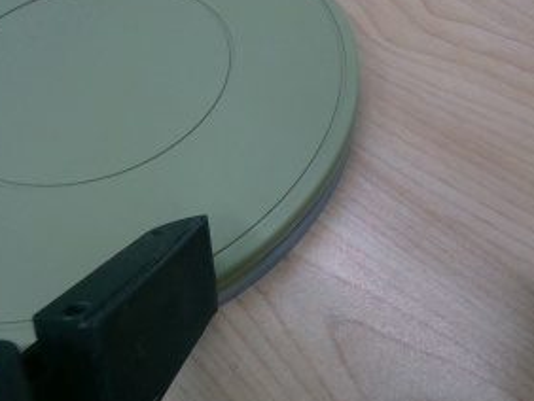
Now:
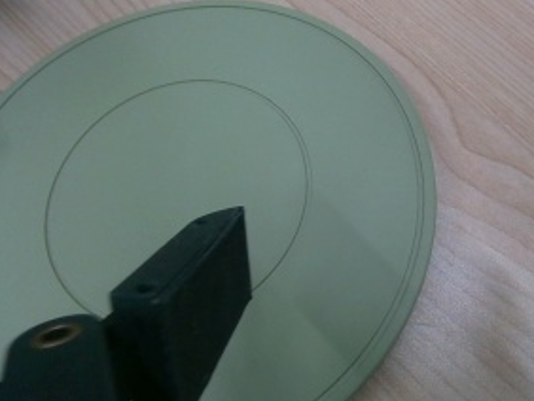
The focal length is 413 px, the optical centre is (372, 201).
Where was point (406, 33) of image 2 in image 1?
out of view
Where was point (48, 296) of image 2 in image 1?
[31, 127]
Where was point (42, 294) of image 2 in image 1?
[24, 126]
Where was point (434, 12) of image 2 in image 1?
out of view
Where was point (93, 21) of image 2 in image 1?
out of view
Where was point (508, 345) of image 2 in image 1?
[494, 150]
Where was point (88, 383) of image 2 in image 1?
on the gripper
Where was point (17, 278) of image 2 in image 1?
out of view
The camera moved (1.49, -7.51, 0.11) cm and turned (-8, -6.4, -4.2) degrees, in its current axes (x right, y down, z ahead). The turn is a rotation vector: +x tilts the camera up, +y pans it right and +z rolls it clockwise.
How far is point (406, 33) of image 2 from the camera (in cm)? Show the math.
In image 1: out of view, so can't triangulate
Estimated depth ~ 16.7 cm
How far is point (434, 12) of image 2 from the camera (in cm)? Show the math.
In image 1: out of view, so can't triangulate
Estimated depth ~ 17.0 cm
